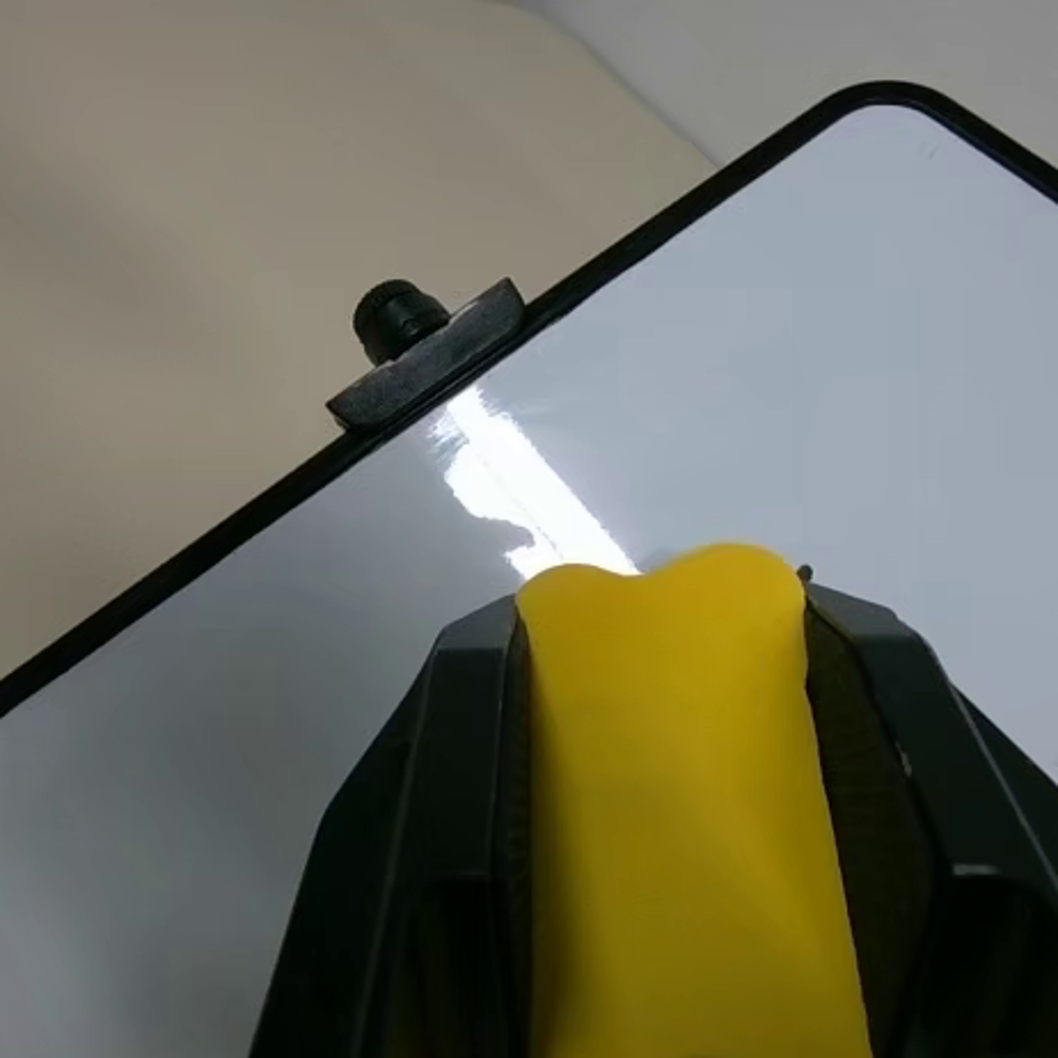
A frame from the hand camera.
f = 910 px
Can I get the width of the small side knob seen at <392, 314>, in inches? That'd be about 0.5 inches.
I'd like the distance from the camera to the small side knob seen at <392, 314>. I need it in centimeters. 13.0 centimeters.
